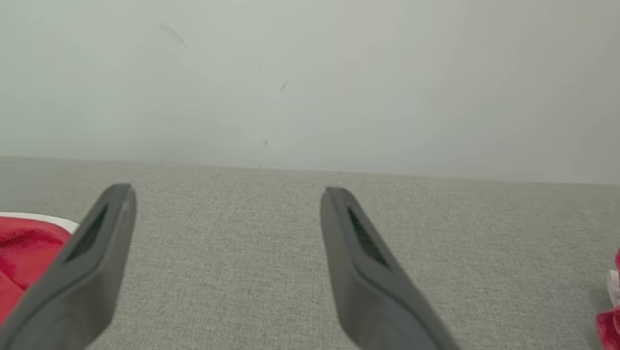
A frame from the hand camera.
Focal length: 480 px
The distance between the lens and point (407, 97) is 0.685 m.
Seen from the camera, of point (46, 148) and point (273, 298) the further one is point (46, 148).
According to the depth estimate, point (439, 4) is 0.614 m from the camera.
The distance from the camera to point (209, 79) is 0.683 m.
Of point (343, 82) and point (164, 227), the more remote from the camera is point (343, 82).
